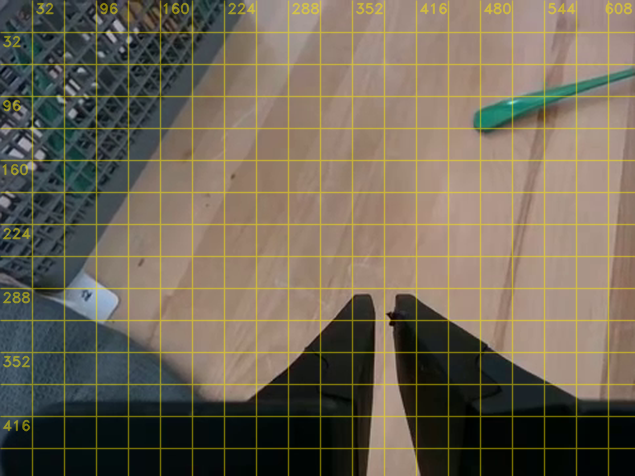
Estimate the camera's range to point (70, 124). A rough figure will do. Looks like 0.31 m.
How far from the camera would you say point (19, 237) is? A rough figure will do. The camera is 0.28 m from point (19, 237).
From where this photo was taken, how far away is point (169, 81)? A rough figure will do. 0.36 m from the camera.
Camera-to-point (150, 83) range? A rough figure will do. I'd estimate 0.35 m.
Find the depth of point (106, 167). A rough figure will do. The depth is 0.32 m.
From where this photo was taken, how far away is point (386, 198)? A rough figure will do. Depth: 0.27 m.
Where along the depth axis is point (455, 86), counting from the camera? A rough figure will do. Close to 0.30 m.
